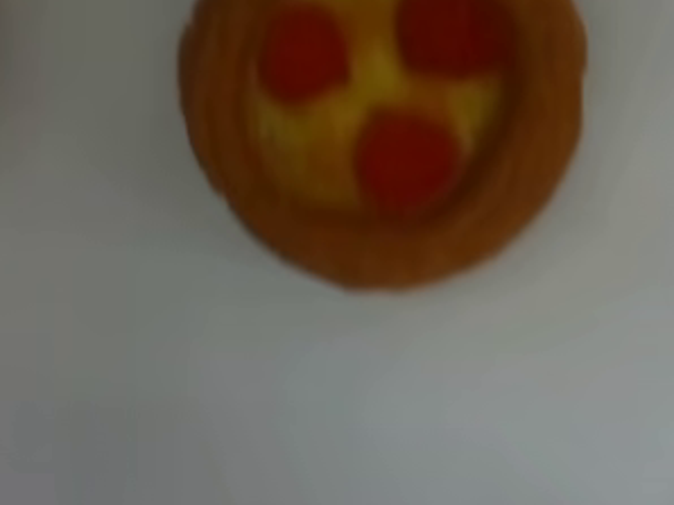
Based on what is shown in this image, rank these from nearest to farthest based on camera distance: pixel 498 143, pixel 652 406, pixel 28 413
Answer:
pixel 498 143
pixel 652 406
pixel 28 413

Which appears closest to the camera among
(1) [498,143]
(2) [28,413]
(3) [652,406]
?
(1) [498,143]

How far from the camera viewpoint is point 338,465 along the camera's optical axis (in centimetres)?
27.4

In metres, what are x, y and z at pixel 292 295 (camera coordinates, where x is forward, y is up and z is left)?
(0.276, -0.009, 0.009)

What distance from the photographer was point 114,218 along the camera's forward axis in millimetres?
284

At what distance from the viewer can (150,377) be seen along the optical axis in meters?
0.282

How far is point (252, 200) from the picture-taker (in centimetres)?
24.7

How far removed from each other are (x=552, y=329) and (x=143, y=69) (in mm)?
98

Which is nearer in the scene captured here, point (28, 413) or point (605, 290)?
point (605, 290)

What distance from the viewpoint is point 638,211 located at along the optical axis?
260mm

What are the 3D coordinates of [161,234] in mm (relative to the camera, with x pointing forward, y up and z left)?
(282, 4, 35)

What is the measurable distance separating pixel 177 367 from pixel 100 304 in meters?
0.021

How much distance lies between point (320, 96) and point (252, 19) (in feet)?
0.060

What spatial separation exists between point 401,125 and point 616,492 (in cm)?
8.5

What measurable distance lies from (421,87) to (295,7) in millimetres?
27

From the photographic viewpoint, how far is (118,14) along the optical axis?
28.3cm

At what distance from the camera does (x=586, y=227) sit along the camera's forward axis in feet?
0.862

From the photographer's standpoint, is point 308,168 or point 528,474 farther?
point 528,474

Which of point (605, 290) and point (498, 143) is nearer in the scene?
point (498, 143)

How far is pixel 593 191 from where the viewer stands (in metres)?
0.262

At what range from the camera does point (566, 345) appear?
26.4 cm

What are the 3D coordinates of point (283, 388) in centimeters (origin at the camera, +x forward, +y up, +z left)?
(27.6, -2.7, 1.1)

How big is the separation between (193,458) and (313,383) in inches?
1.13
